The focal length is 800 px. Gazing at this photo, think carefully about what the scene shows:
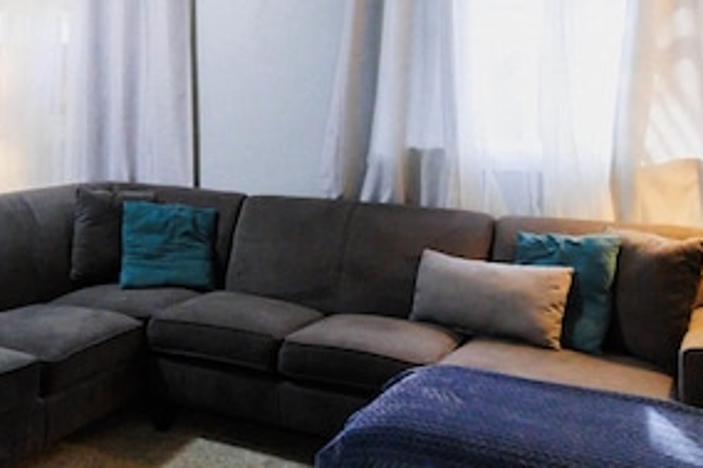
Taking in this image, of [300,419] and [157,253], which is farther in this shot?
[157,253]

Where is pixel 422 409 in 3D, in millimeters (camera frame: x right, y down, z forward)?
(167, 444, 2128)

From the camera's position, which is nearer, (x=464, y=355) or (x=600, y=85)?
(x=464, y=355)

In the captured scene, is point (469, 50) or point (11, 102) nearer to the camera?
point (469, 50)

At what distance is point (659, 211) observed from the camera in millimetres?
3374

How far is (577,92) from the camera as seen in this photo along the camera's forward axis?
3426 millimetres

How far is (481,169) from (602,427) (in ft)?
5.50

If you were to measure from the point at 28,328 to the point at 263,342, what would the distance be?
0.88m

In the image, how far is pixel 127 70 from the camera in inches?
164

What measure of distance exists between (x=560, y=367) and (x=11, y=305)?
2185 millimetres

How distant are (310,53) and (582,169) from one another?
53.8 inches

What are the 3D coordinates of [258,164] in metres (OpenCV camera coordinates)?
(-0.49, -0.36, 4.07)

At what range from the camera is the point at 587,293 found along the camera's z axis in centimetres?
303

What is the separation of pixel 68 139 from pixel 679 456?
3.44 m

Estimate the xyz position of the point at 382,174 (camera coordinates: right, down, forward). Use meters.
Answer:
(0.13, -0.28, 3.74)

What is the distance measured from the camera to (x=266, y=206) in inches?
146

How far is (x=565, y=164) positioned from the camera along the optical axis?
3434 millimetres

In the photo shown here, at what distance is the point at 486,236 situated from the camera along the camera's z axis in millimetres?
3361

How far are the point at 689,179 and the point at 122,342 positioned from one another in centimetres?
228

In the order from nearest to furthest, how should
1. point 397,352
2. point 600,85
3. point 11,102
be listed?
point 397,352 → point 600,85 → point 11,102

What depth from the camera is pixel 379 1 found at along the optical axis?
3.74 meters

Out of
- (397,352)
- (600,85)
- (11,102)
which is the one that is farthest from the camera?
(11,102)

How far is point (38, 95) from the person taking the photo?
437 cm
